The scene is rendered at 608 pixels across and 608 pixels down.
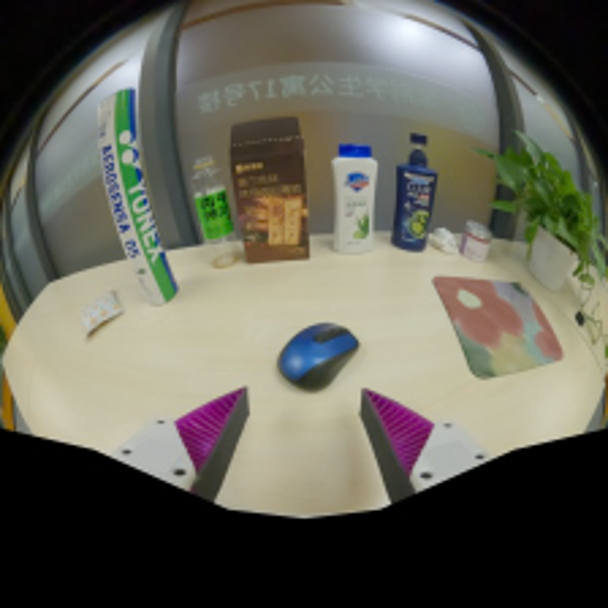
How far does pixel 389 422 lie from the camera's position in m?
0.115

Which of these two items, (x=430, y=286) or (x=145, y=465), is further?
(x=430, y=286)

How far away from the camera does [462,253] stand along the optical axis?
1.393 ft

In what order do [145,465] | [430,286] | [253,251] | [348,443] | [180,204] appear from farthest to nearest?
[180,204]
[253,251]
[430,286]
[348,443]
[145,465]

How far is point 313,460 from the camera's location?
0.174m

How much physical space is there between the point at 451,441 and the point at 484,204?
0.764m

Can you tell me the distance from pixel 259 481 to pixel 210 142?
2.141 feet

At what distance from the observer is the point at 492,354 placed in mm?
230

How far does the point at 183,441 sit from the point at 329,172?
0.589 m

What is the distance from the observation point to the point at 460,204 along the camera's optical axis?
540mm

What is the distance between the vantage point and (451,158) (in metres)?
0.453

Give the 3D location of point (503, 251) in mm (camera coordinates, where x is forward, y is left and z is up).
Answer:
(450, -533, 140)

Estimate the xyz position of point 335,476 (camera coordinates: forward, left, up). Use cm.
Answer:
(16.0, -2.6, -14.7)

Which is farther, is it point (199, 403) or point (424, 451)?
point (199, 403)

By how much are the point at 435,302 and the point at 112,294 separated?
1.975 feet

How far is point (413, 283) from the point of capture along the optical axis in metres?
0.357

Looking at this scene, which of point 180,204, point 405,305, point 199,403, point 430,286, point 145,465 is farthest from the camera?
point 180,204

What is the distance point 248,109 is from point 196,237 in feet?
1.256

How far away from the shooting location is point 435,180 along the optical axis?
0.340 metres

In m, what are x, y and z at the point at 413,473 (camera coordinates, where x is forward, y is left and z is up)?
(0.063, -0.041, -0.063)

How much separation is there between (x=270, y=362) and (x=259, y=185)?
265 millimetres

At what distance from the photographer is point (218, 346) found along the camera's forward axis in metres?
0.285

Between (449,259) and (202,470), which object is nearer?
(202,470)
